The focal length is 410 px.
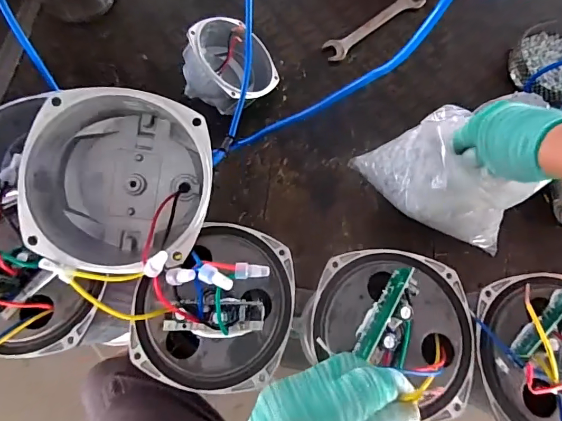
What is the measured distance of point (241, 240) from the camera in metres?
0.370

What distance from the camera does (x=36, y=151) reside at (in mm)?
301

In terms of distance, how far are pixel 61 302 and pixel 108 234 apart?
6.4 cm

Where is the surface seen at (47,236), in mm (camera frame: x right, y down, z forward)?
(-167, 17, 303)

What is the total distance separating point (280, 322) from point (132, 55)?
53.0 centimetres

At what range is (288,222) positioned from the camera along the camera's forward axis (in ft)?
2.006

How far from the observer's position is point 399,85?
26.54 inches

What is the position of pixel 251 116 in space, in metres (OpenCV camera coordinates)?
(-0.046, -0.152, 0.647)

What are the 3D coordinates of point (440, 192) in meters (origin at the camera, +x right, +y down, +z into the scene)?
(0.190, -0.023, 0.484)

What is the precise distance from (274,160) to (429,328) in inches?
14.11

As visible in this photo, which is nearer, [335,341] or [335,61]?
[335,341]

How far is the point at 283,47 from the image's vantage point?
677 millimetres

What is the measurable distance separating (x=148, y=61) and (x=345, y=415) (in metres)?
0.613

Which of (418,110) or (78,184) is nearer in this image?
(78,184)

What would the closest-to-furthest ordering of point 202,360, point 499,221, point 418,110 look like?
point 202,360 → point 499,221 → point 418,110

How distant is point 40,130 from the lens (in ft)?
0.964

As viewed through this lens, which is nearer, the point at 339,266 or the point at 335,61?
the point at 339,266

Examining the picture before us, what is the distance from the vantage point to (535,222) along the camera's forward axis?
60.8 cm

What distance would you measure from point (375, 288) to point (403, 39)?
0.505 meters

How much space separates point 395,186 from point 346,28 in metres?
0.316

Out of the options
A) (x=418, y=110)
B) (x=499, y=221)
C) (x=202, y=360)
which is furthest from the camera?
(x=418, y=110)

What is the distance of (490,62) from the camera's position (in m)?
0.676

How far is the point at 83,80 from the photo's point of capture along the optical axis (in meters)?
0.656
